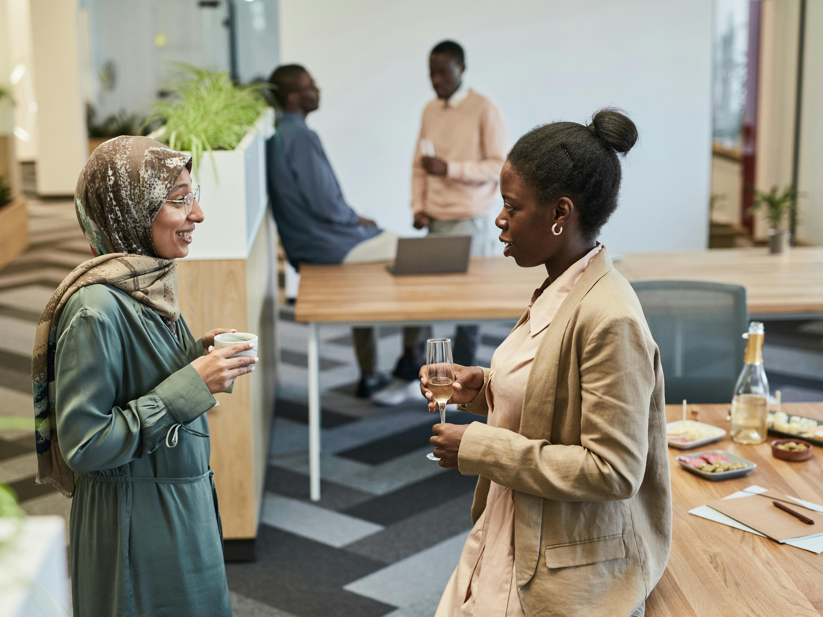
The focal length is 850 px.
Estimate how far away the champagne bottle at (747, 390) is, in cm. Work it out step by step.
Edge pixels: (753, 321), (748, 443)
True size ≈ 29.1 cm
Apparent size = sqrt((753 - 748)^2 + (443 - 321)^2) = 122 px
Distance = focal length * true size / apparent size = 850 * 29.1 / 122 = 202.7 cm
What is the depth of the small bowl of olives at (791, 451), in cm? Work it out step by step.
Edge pixels: (771, 450), (812, 450)
True size ≈ 9.3 cm
Apparent size = 812 - 771 = 41 px
Distance = focal length * true size / apparent size = 850 * 9.3 / 41 = 192.8 cm
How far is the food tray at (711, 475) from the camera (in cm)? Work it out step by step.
Edge pixels: (680, 466), (755, 464)
True size ≈ 16.2 cm
Apparent size = sqrt((755 - 680)^2 + (466 - 464)^2) = 75 px
Distance = focal length * true size / apparent size = 850 * 16.2 / 75 = 183.6 cm
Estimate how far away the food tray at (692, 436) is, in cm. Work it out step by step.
Edge pixels: (666, 433), (725, 433)
True size ≈ 14.0 cm
Apparent size = 725 - 666 = 59 px
Distance = focal length * true size / apparent size = 850 * 14.0 / 59 = 201.7 cm
